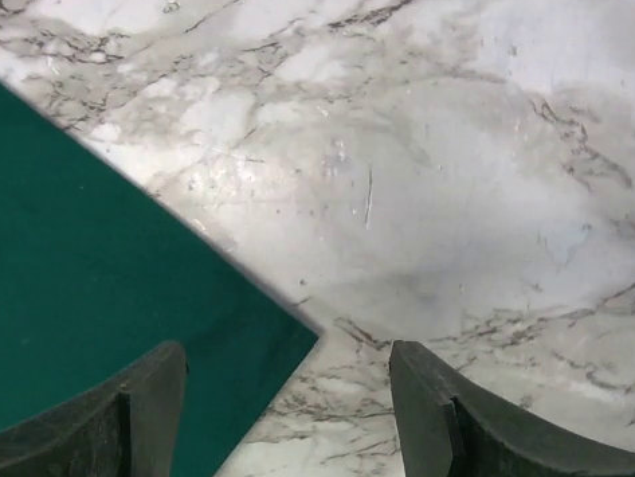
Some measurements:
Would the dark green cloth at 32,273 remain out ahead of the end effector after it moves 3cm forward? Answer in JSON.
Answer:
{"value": true}
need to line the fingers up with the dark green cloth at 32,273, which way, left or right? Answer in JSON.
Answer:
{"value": "left"}
